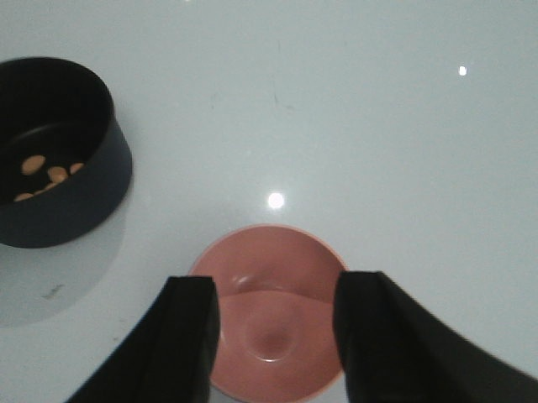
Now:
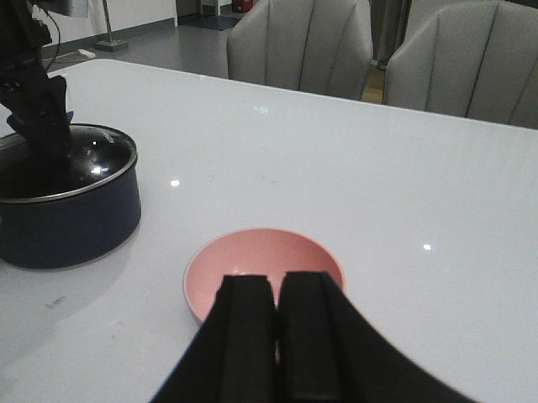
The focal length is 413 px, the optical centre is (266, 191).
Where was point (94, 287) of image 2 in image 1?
[89, 273]
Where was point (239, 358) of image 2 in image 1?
on the gripper
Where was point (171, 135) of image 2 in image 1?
[161, 24]
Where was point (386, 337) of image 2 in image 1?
hidden
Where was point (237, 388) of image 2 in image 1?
on the gripper
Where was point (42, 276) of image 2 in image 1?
[32, 257]
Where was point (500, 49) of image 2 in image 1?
out of view
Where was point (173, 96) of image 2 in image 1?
out of view
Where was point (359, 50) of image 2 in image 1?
out of view
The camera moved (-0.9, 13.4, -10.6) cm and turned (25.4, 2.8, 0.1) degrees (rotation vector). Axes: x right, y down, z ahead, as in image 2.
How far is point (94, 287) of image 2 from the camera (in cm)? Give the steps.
Same point in image 1: (89, 273)
Lens distortion: small
Without the rotation = (89, 273) rotated by (-25.4, -2.8, -0.1) degrees = (21, 504)
Disparity in y = 504 − 287 = 217 px
Pixels from centre = 504 − 191 = 313 px
Depth = (focal length × move down − pixels from centre × move ahead) / disparity = (413 × 13.4 − 313 × (-10.6)) / 217 = (5534.2 − (-3317.8)) / 217 = 8852 / 217 = 40.8 cm
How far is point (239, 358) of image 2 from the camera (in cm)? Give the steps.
Same point in image 1: it moves with the camera, so can't triangulate
Depth by eye ≈ 7.6 cm
